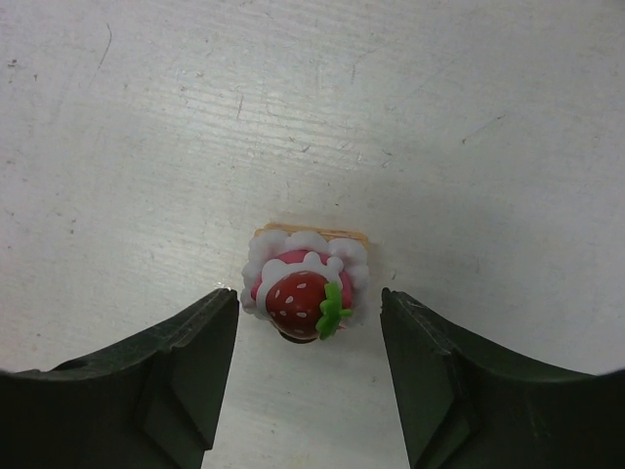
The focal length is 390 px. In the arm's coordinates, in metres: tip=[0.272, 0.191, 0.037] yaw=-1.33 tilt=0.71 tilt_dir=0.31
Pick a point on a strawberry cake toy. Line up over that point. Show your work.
Strawberry cake toy: at (305, 274)
Going straight down, the gripper lands at: (302, 281)
Offset right in the image ≈ 0.002 m
Offset up in the image ≈ 0.010 m
Image right, in the arm's axes = (cos(yaw), sin(yaw)) = (cos(-1.33), sin(-1.33)) = (0.238, -0.971)
Image up, in the arm's axes = (-sin(yaw), cos(yaw)) = (0.971, 0.238)
Move = offset right · image right + offset up · image up = 0.002 · (0.238, -0.971) + 0.010 · (0.971, 0.238) = (0.010, 0.000) m
Target = tip + move = (0.272, 0.191) + (0.010, 0.000) = (0.282, 0.191) m
Distance to move = √(0.010² + 0.000²) = 0.010 m
Lined up to begin with (within 0.02 m)? 0.010 < 0.02, so yes
